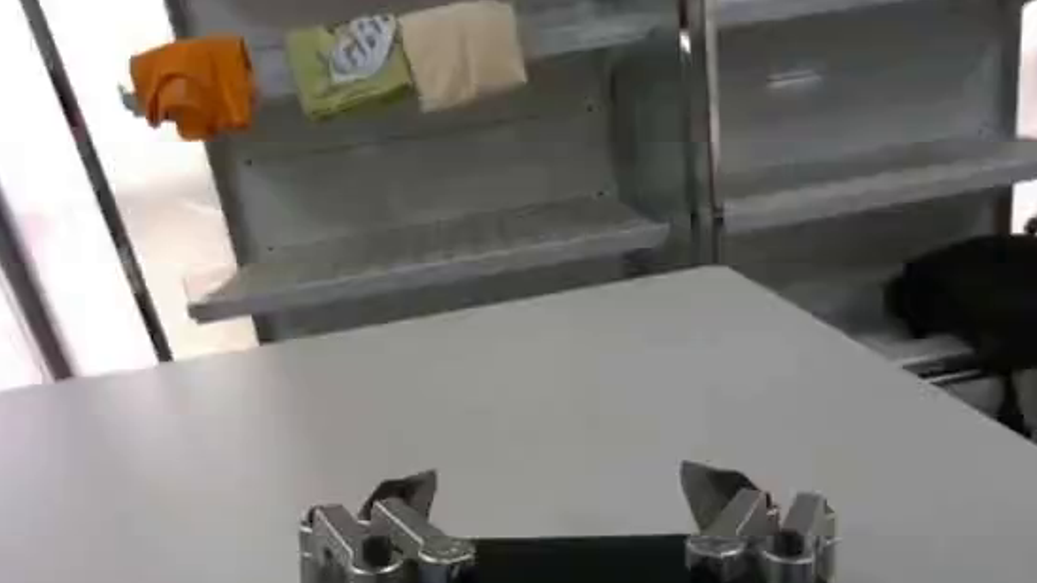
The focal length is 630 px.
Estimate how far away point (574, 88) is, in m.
1.439
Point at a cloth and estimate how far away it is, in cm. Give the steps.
Location: (192, 76)
Opposite edges: (138, 103), (252, 75)
Size in the image = √((252 − 138)² + (103 − 75)²) = 117 px
Actual size ≈ 19.4 cm
Distance from the camera = focal length × actual size ÷ size in the image = 630 × 19.4 ÷ 117 = 104.5 cm
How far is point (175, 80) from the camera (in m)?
1.010
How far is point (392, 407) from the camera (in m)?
0.463
